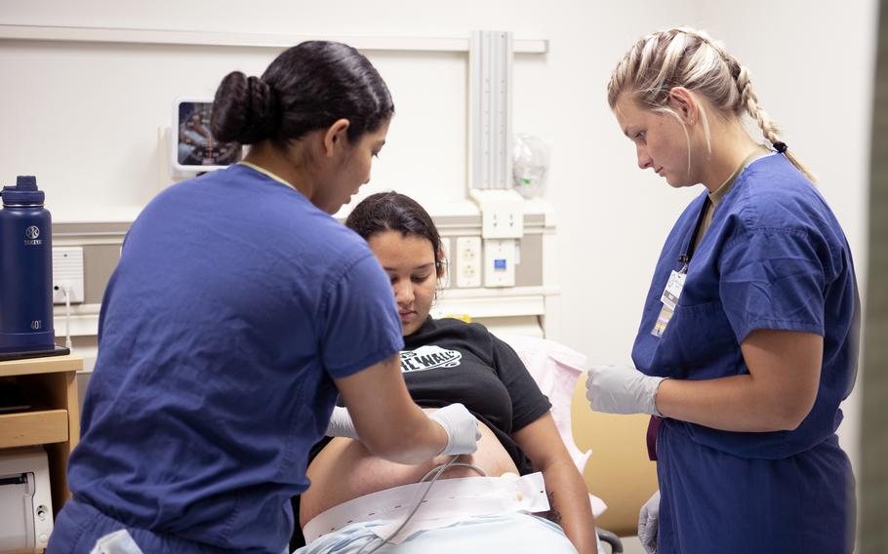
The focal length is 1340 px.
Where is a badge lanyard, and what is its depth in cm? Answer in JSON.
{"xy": [676, 281], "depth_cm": 203.0}
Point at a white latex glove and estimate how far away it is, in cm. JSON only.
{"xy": [622, 390], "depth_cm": 206.1}
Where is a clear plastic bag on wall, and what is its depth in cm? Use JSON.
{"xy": [530, 165], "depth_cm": 317.3}
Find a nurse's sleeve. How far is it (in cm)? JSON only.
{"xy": [358, 319], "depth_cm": 158.5}
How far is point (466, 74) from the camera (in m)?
3.176
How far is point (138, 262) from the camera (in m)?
1.613
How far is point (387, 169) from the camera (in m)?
3.154
